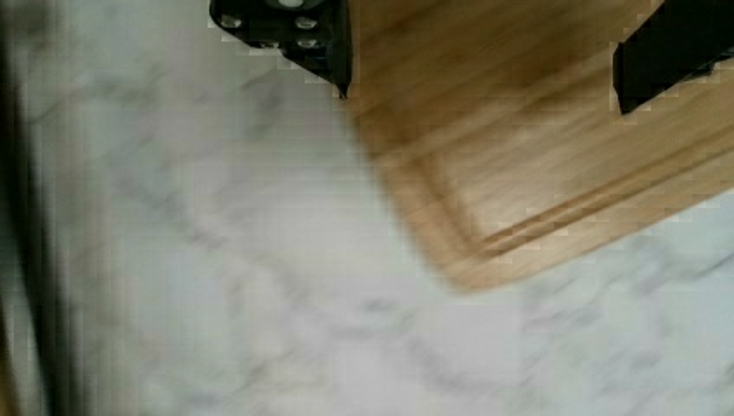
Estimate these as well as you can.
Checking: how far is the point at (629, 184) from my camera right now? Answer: 0.236 metres
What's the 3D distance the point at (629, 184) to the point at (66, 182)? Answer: 0.280 metres
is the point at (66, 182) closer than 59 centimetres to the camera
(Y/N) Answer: Y
